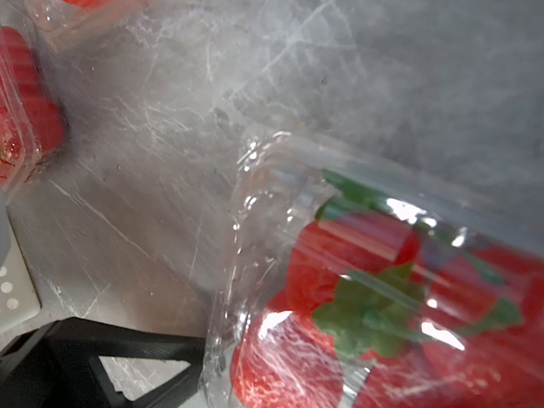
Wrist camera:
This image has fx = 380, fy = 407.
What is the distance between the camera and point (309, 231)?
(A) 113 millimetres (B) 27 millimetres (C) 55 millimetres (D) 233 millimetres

A

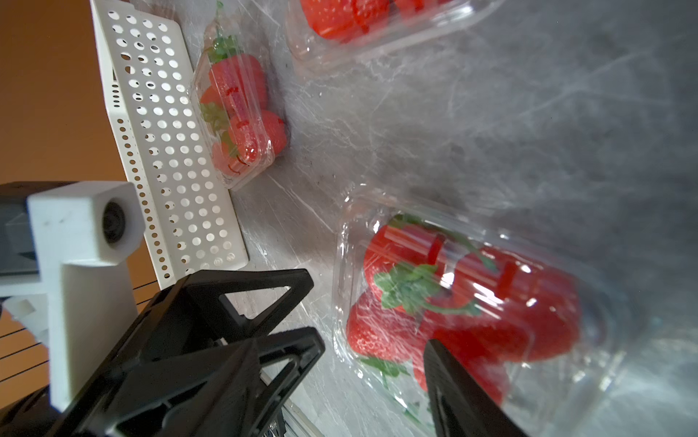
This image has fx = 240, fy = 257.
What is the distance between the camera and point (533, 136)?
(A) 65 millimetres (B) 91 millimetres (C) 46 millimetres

B

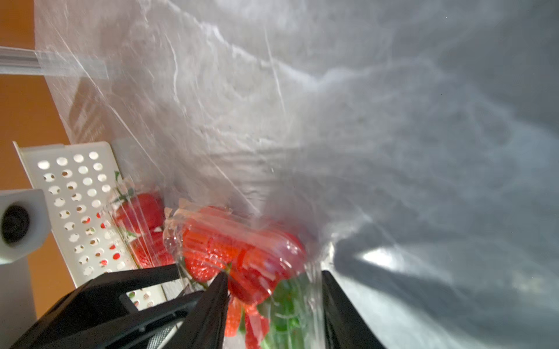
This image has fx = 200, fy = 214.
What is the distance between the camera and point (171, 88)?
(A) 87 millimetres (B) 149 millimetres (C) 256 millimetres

B

